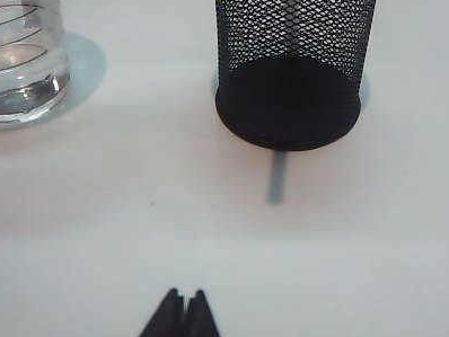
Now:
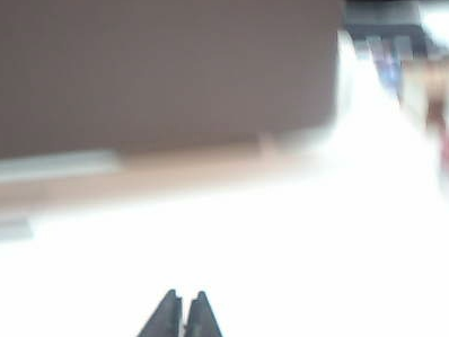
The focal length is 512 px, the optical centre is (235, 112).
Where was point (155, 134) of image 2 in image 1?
out of view
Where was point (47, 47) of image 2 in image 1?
out of view
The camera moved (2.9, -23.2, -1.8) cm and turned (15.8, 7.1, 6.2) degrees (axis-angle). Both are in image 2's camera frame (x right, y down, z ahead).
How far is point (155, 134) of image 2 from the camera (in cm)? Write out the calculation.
In image 1: out of view, so can't triangulate
Depth by eye ~ 73.4 cm
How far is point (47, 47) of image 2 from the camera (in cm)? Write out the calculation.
In image 1: out of view, so can't triangulate
Depth by eye ~ 65.3 cm
